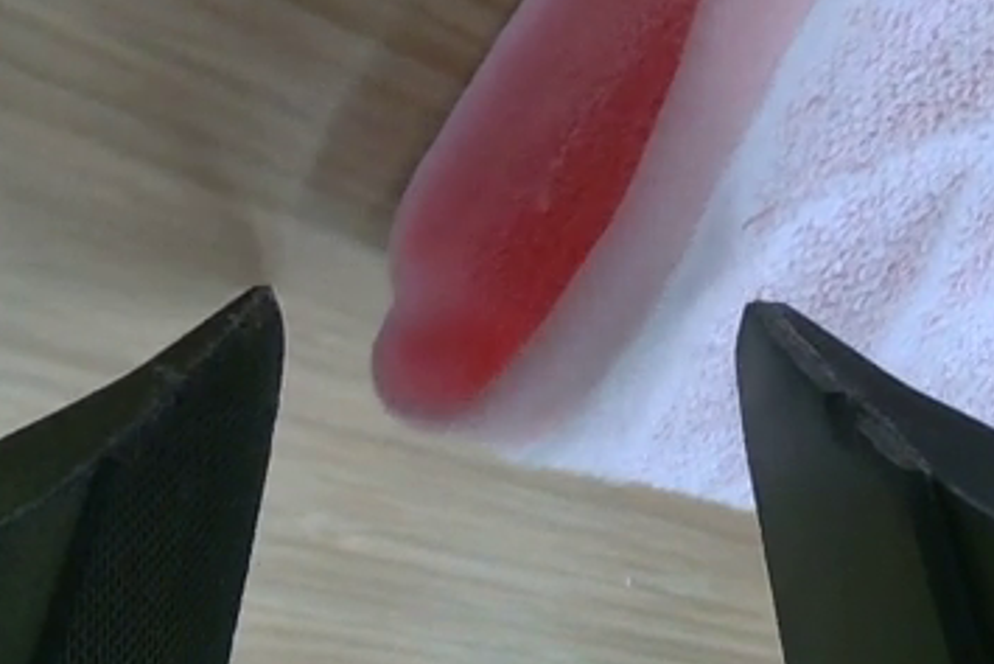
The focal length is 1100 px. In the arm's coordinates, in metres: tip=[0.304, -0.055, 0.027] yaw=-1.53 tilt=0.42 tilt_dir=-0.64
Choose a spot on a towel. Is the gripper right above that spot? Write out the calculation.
Towel: pixel (947, 32)
Where the gripper would land: (500, 273)
Offset right in the image ≈ 0.068 m
Offset up in the image ≈ 0.028 m
Image right, in the arm's axes = (cos(yaw), sin(yaw)) = (cos(-1.53), sin(-1.53)) = (0.041, -0.999)
Image up, in the arm's axes = (-sin(yaw), cos(yaw)) = (0.999, 0.041)
Move = offset right × image right + offset up × image up = 0.068 × (0.041, -0.999) + 0.028 × (0.999, 0.041) = (0.031, -0.067) m
New position = tip + move = (0.304, -0.055) + (0.031, -0.067) = (0.335, -0.122) m
Length of the move = √(0.031² + (-0.067)²) = 0.074 m
Lined up (within 0.02 m)? 0.074 ≥ 0.02, so no
